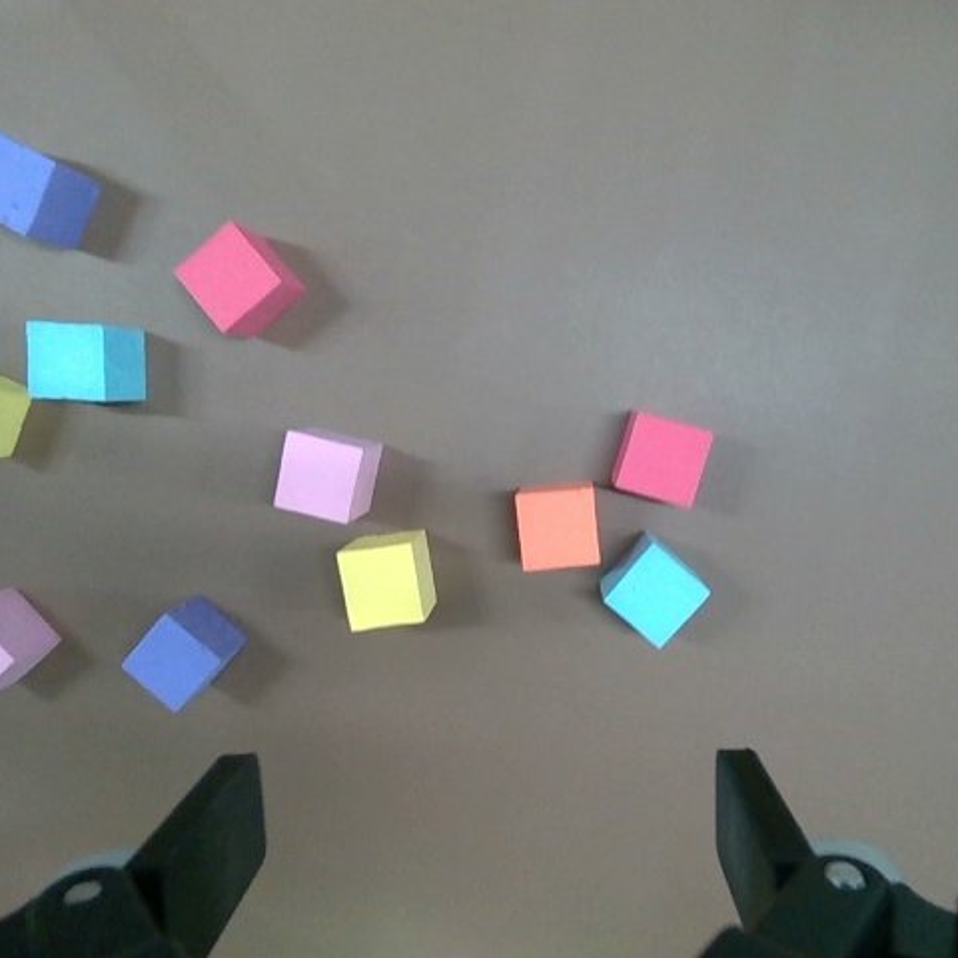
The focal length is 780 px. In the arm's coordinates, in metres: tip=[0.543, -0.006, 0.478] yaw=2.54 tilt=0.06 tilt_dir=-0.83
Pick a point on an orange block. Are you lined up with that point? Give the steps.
Orange block: at (557, 517)
Where the gripper would land: (555, 506)
Gap right in the picture ≈ 0.001 m
Gap up in the picture ≈ -0.009 m
Picture right, in the arm's axes = (cos(yaw), sin(yaw)) = (cos(2.54), sin(2.54)) = (-0.824, 0.566)
Picture up, in the arm's axes = (-sin(yaw), cos(yaw)) = (-0.566, -0.824)
Move = gap right * picture right + gap up * picture up = 0.001 * (-0.824, 0.566) + (-0.009) * (-0.566, -0.824) = (0.004, 0.008) m
New position = tip + move = (0.543, -0.006) + (0.004, 0.008) = (0.547, 0.002) m
Distance to move = sqrt(0.004^2 + 0.008^2) = 0.009 m
Lined up (within 0.02 m)? 0.009 < 0.02, so yes
